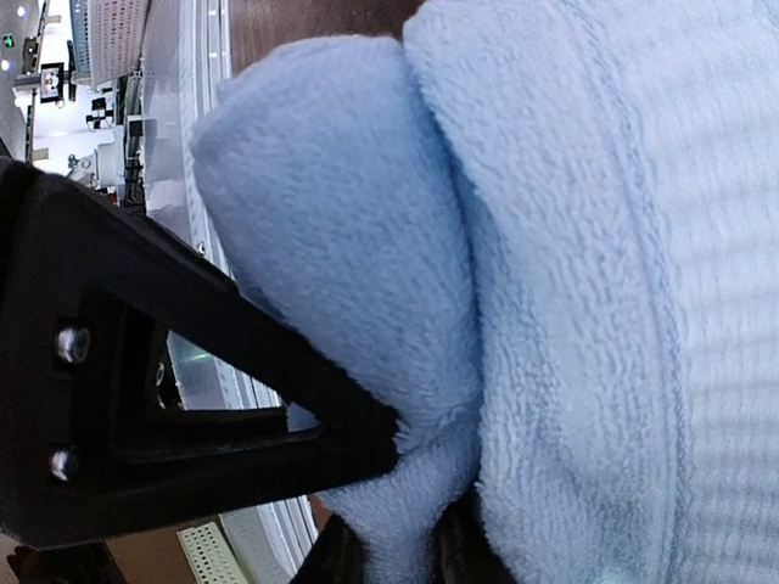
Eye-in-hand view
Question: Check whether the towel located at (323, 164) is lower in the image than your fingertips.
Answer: no

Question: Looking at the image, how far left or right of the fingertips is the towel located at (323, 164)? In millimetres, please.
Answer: 11 to the left

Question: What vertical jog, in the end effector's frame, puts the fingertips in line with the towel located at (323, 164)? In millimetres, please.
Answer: 81 up

